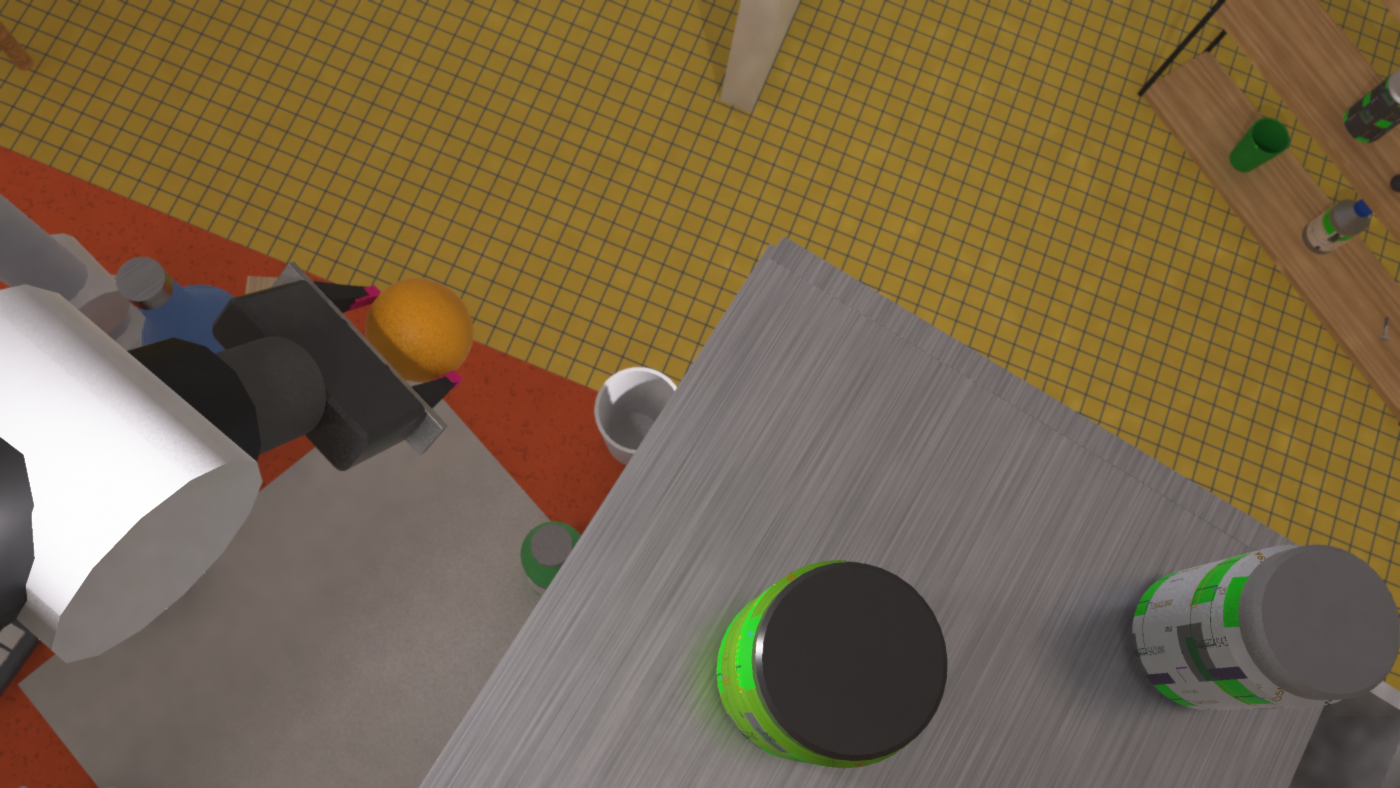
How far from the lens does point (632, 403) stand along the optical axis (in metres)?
1.073

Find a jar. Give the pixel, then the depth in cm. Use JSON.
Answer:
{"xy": [833, 666], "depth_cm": 42.7}

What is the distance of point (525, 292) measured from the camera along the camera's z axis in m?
2.056

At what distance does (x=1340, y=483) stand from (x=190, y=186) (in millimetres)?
1997

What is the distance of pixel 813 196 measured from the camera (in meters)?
2.146

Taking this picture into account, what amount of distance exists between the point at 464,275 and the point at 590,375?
27.1 cm

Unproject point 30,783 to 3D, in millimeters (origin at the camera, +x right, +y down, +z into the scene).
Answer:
(-531, 309, 979)

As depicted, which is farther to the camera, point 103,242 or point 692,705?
point 103,242

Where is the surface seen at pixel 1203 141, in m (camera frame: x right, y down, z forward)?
(0.906, -0.455, 2.222)

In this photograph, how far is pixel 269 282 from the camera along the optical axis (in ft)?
3.460

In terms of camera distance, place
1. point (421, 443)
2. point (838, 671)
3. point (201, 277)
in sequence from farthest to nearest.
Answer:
point (201, 277), point (421, 443), point (838, 671)

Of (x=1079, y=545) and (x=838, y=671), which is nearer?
(x=838, y=671)

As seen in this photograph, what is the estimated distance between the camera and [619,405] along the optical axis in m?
1.064

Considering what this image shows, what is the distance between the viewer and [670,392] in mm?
1013

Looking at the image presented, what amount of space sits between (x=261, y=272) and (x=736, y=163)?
117.9 centimetres

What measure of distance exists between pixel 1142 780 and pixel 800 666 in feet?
0.684

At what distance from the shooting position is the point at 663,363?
2.045 metres

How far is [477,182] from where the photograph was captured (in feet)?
6.887
